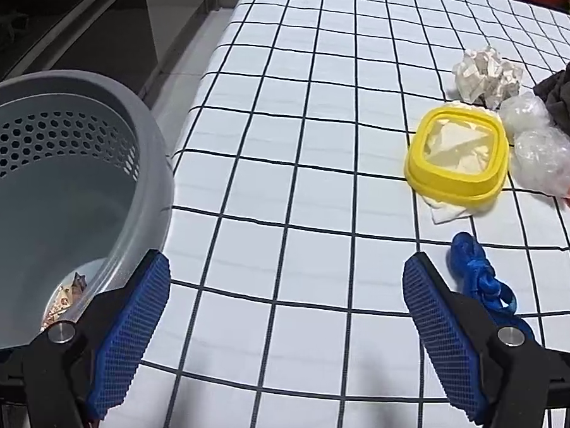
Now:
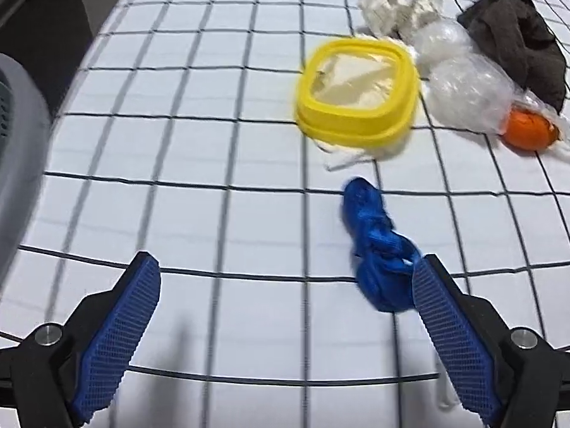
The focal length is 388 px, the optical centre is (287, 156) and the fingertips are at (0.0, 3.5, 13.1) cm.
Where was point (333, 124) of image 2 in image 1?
[441, 184]
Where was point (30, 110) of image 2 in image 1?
[155, 141]
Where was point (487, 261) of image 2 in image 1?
[555, 304]
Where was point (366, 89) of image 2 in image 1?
[465, 154]
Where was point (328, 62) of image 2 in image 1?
[434, 127]
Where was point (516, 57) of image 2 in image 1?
out of view
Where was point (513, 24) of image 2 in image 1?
out of view
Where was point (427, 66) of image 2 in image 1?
[512, 135]
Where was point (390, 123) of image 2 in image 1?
[487, 187]
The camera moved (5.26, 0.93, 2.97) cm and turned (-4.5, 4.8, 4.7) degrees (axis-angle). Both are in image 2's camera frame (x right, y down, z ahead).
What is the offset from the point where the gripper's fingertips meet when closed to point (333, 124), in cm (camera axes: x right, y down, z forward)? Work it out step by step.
Same point in image 1: (441, 184)
Lens distortion: too large to triangulate
Depth: about 20.2 cm
Right of the camera = (x - centre x) * depth / focal length = (333 - 287) * 20.2 / 388 = 2.4 cm
Down from the camera = (y - centre y) * depth / focal length = (124 - 156) * 20.2 / 388 = -1.7 cm
From the fingertips = (right, down, depth) - fingertips = (2.4, -1.7, 20.2) - (0.0, 3.5, 13.1) = (2.4, -5.2, 7.1) cm
Between the fingers? no
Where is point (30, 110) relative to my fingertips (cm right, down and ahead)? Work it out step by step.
Same point in image 1: (155, 141)
Lens distortion: too large to triangulate
Depth: about 19.4 cm
Right of the camera: about -15.3 cm
Down from the camera: about -2.7 cm
From the fingertips = (right, down, depth) - fingertips = (-15.3, -2.7, 19.4) - (0.0, 3.5, 13.1) = (-15.3, -6.2, 6.3) cm
Between the fingers? no
